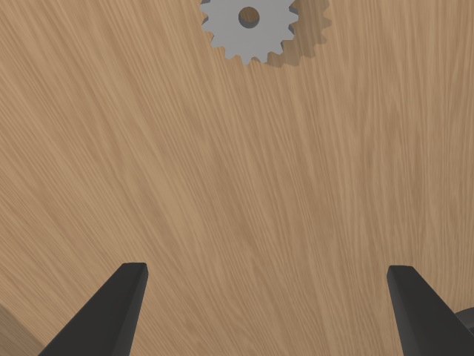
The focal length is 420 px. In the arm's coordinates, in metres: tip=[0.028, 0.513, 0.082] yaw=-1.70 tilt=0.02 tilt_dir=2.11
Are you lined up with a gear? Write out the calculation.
Gear: pixel (246, 33)
Spot straight below the gripper: (274, 48)
Gap right in the image ≈ -0.017 m
Gap up in the image ≈ 0.010 m
Image right, in the arm's axes = (cos(yaw), sin(yaw)) = (cos(-1.70), sin(-1.70)) = (-0.129, -0.992)
Image up, in the arm's axes = (-sin(yaw), cos(yaw)) = (0.992, -0.129)
Move = gap right · image right + gap up · image up = -0.017 · (-0.129, -0.992) + 0.010 · (0.992, -0.129) = (0.012, 0.016) m
New position = tip + move = (0.028, 0.513) + (0.012, 0.016) = (0.040, 0.529) m
Distance to move = √(0.012² + 0.016²) = 0.02000 m
Lined up (within 0.02 m)? 0.02000 ≥ 0.02, so no
